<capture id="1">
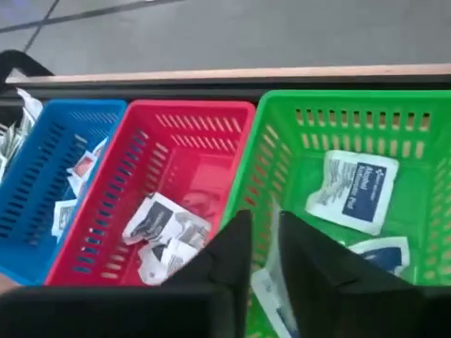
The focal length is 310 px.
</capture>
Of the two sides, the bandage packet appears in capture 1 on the right.
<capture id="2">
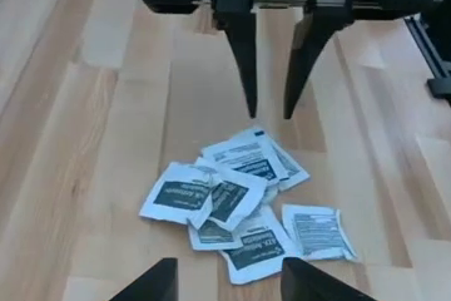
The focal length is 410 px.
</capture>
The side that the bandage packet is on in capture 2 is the right.
